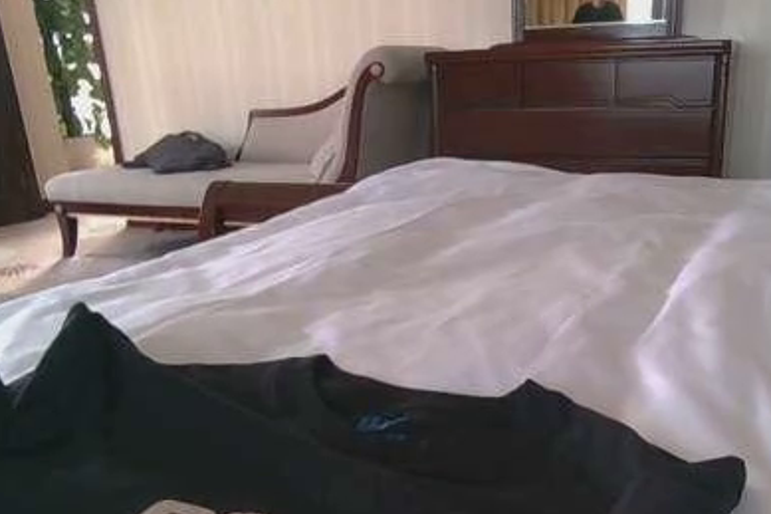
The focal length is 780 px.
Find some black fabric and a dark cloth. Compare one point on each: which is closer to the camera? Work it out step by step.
Black fabric: pixel (187, 151), depth ≈ 358.1 cm
Dark cloth: pixel (587, 16), depth ≈ 320.0 cm
Depths: 320.0 < 358.1
Answer: dark cloth
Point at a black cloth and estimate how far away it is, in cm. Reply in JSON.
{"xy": [14, 513], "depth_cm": 41.1}
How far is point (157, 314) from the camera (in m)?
0.690
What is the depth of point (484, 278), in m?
0.811
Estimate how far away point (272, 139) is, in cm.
379.5
